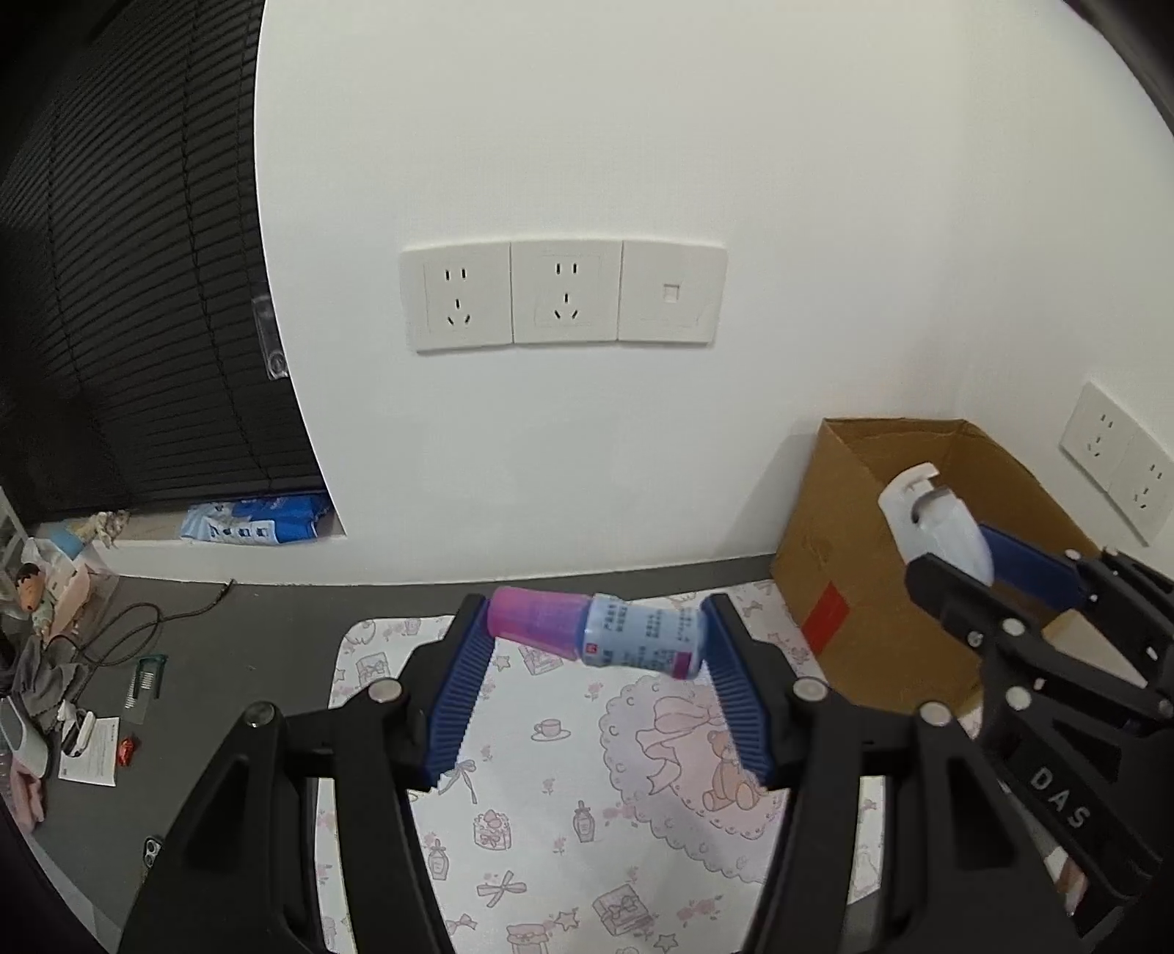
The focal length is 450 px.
If I push the cardboard box located at 837,571 from its right side, will it move toward the centre or away from the centre of the photo?
A: away from the centre B: toward the centre
B

If someone blew on the cardboard box located at 837,571 from the side facing the middle of the photo, which way would it drift in the image, left or right?
A: right B: left
A

